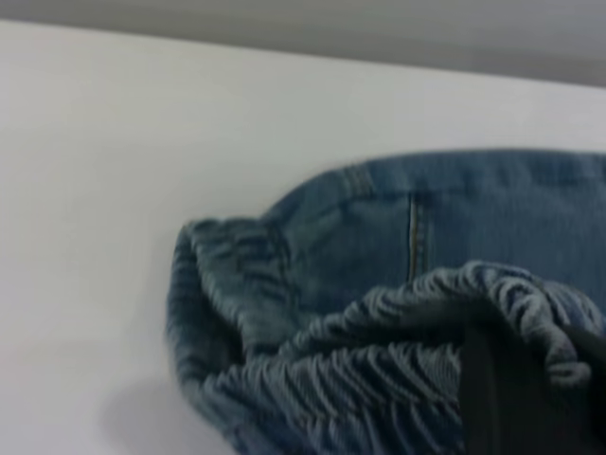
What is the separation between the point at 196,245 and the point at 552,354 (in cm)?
19.2

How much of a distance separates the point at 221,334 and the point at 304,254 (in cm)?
6.1

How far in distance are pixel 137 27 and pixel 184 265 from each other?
0.580 feet

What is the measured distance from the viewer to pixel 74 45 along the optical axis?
0.314m

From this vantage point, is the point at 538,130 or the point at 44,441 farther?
the point at 538,130

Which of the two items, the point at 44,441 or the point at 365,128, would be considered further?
the point at 365,128

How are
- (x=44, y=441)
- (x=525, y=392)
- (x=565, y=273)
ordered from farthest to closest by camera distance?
1. (x=565, y=273)
2. (x=44, y=441)
3. (x=525, y=392)

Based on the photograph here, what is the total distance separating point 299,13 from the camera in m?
0.373

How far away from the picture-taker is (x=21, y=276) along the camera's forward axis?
0.263 meters

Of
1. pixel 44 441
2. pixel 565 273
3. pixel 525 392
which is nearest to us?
pixel 525 392

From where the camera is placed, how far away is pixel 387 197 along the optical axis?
0.311 meters

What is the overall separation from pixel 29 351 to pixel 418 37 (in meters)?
0.302

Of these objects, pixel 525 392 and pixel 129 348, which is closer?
pixel 525 392

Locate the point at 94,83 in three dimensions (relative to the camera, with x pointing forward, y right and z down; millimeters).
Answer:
(307, -113, -79)

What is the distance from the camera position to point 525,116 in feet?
1.156

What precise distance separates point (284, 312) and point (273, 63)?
0.150 metres

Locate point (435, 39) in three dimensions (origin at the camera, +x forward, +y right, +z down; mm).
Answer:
(396, 85, -132)

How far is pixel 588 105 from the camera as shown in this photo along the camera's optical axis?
365 millimetres

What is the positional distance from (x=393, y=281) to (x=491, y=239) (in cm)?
6.2

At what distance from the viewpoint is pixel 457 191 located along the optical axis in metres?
0.320

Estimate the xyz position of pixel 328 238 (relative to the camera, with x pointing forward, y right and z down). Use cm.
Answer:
(29.6, 1.0, 0.2)

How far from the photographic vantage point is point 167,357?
0.260 metres

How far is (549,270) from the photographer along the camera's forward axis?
310 mm
